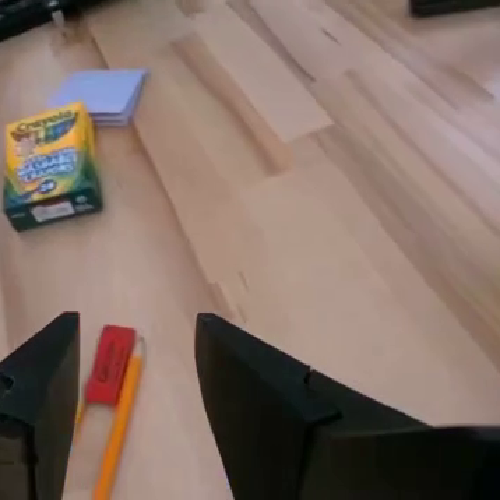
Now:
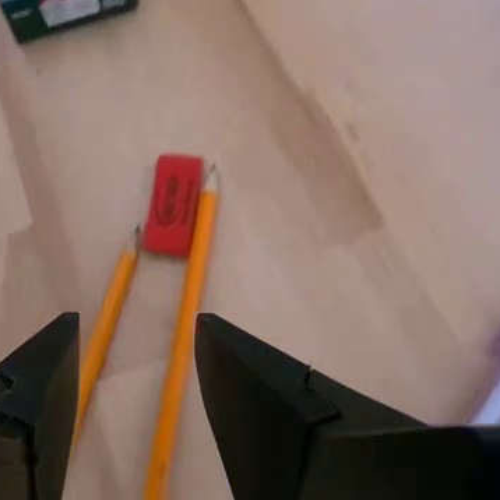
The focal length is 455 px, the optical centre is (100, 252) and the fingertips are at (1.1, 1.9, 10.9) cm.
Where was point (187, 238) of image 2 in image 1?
[116, 393]
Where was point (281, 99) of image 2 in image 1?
[194, 287]
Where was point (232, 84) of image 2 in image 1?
[162, 273]
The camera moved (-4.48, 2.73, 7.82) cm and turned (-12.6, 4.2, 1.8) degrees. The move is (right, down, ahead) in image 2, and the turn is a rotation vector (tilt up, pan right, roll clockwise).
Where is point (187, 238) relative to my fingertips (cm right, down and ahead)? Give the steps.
In image 1: (116, 393)
Lens distortion: small
Without the rotation = (116, 393) rotated by (12.6, -4.2, -1.8) degrees = (85, 289)
Parallax in x = 85 - 187 = -102 px
Pixels from centre = 85 - 100 = -15 px
Depth = (focal length * move right - pixels from centre * move ahead) / parallax = (455 * (-4.48) - (-15) * 7.82) / (-102) = (-2038.4 - (-117.3)) / (-102) = -1921.1 / (-102) = 18.8 cm
Right of the camera = (x - centre x) * depth / focal length = (187 - 100) * 18.8 / 455 = 3.6 cm
Down from the camera = (y - centre y) * depth / focal length = (238 - 252) * 18.8 / 455 = -0.6 cm
From the fingertips = (right, down, depth) - fingertips = (3.6, -0.6, 18.8) - (1.1, 1.9, 10.9) = (2.5, -2.5, 7.9) cm
Between the fingers? no
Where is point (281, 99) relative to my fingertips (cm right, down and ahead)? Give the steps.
In image 1: (194, 287)
Lens distortion: small
Without the rotation = (194, 287) rotated by (12.6, -4.2, -1.8) degrees = (160, 184)
Parallax in x = 160 - 281 = -121 px
Pixels from centre = 160 - 100 = 60 px
Depth = (focal length * move right - pixels from centre * move ahead) / parallax = (455 * (-4.48) - 60 * 7.82) / (-121) = (-2038.4 - 469.2) / (-121) = -2507.6 / (-121) = 20.7 cm
Right of the camera = (x - centre x) * depth / focal length = (281 - 100) * 20.7 / 455 = 8.2 cm
Down from the camera = (y - centre y) * depth / focal length = (99 - 252) * 20.7 / 455 = -7.0 cm
From the fingertips = (right, down, depth) - fingertips = (8.2, -7.0, 20.7) - (1.1, 1.9, 10.9) = (7.1, -8.9, 9.8) cm
Between the fingers? no
